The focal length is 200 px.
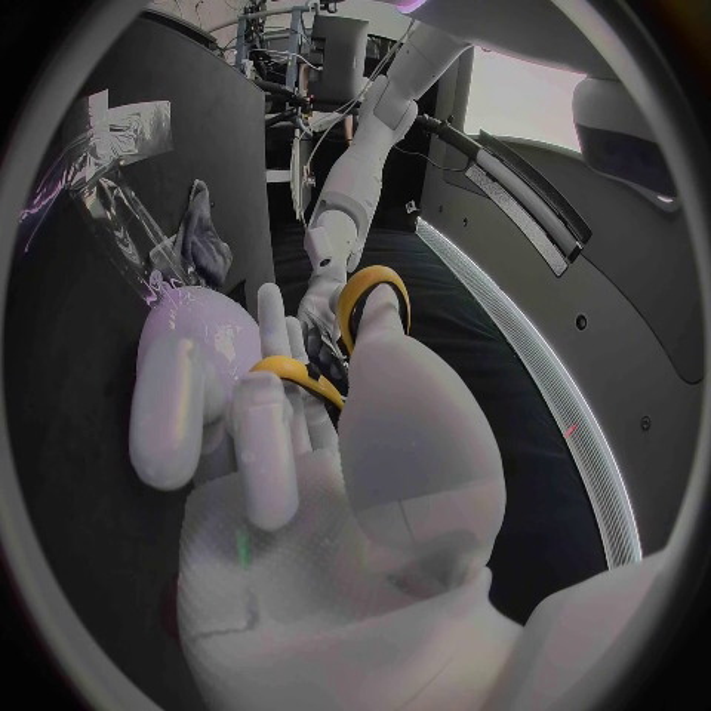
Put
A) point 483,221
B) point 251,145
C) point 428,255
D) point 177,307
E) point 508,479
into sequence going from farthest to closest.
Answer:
point 428,255, point 483,221, point 508,479, point 251,145, point 177,307

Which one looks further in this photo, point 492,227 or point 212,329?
point 492,227

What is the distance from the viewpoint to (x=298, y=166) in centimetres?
122.4

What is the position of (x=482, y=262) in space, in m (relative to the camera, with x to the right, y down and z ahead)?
(1.195, -0.666, 1.500)

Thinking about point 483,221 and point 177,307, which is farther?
point 483,221

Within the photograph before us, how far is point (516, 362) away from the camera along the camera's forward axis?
1171 mm

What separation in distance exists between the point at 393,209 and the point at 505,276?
1.775m

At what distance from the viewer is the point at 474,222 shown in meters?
1.523

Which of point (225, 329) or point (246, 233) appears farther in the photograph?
point (246, 233)

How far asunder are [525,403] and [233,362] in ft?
4.785

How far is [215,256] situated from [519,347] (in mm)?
1737

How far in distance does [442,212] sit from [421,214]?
1.763 feet

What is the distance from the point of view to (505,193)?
37.0 cm

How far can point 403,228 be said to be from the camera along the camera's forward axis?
263.9cm

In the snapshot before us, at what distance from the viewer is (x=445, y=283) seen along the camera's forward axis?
172.7 centimetres

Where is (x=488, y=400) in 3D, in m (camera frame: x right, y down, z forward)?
(0.778, 0.207, 0.954)

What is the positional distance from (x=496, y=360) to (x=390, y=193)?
2190 mm

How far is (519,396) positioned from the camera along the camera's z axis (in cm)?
98.3

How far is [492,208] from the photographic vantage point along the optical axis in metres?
1.288

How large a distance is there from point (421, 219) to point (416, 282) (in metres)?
1.339

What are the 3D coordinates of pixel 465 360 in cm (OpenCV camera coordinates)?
(72.7, 2.9, 112.7)

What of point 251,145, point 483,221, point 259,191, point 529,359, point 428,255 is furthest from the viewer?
point 428,255

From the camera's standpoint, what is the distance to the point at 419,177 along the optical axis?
86.88 inches
